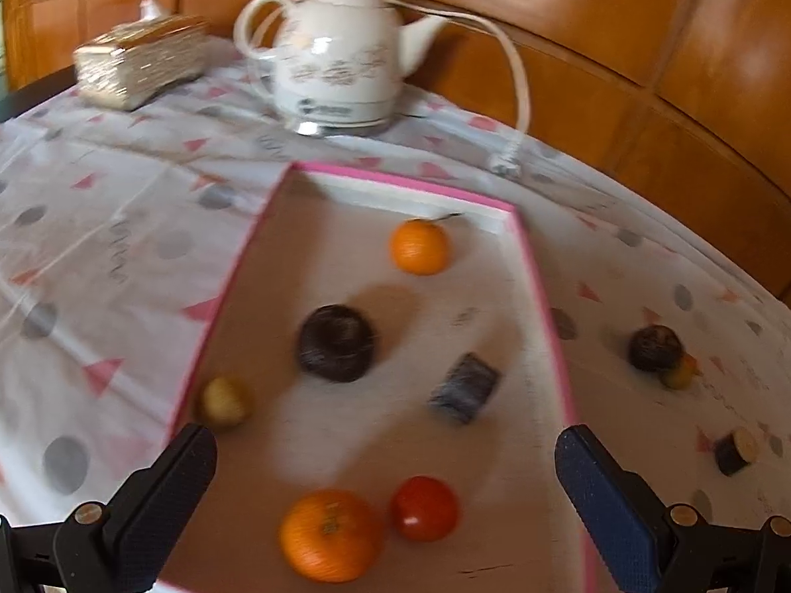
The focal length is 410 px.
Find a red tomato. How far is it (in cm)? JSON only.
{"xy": [422, 513], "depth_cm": 15.1}
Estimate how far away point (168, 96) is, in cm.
43.2
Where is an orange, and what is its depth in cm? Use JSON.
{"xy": [330, 537], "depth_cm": 12.7}
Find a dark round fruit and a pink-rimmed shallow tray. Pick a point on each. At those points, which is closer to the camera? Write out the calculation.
Dark round fruit: at (334, 346), depth ≈ 19.9 cm
Pink-rimmed shallow tray: at (515, 561), depth ≈ 16.0 cm
Depths: 16.0 < 19.9
Closer to the camera: pink-rimmed shallow tray
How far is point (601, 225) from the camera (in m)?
0.369
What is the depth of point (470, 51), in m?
0.436
